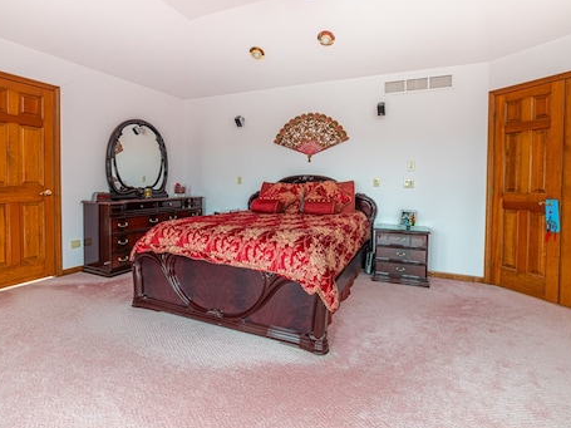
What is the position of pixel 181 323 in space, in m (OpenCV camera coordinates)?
(-0.88, 0.91, 2.80)

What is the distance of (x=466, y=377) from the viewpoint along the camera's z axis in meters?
2.07

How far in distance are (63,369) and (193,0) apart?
3351 millimetres

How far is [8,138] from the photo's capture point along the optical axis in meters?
3.42

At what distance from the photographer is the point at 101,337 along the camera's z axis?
2.53 metres

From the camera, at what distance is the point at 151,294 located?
119 inches

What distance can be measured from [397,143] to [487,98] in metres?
1.13

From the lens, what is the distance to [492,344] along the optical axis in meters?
2.48

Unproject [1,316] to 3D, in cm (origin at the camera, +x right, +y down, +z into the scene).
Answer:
(-244, 87, 285)

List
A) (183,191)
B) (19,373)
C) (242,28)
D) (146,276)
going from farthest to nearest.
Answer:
(183,191)
(242,28)
(146,276)
(19,373)

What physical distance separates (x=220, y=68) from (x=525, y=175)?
13.1ft

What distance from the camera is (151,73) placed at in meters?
4.48

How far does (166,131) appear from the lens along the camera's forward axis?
530 cm

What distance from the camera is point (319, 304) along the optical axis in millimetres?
2297

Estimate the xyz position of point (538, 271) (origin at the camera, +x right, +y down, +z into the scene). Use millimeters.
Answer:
(2644, 589, 3431)

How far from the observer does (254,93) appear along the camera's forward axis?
5053 mm

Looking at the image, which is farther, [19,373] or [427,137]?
[427,137]

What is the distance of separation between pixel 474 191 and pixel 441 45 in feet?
5.75

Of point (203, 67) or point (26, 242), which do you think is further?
point (203, 67)

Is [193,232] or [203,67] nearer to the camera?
[193,232]

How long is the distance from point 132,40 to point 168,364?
11.6ft

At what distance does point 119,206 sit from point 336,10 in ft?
11.1

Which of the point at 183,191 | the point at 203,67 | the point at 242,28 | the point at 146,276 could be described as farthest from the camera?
the point at 183,191
